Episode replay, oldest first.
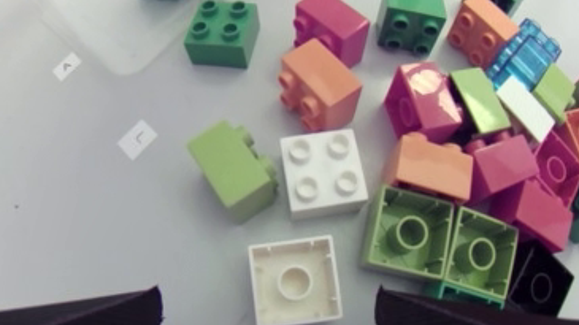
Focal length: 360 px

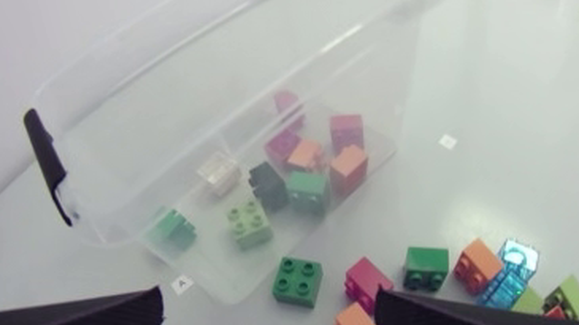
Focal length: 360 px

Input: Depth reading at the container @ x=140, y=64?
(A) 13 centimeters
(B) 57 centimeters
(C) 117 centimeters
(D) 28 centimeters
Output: (D)
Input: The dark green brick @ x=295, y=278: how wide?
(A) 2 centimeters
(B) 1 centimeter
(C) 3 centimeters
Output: (C)
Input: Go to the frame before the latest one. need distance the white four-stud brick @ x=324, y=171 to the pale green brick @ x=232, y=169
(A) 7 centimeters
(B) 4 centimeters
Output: (B)
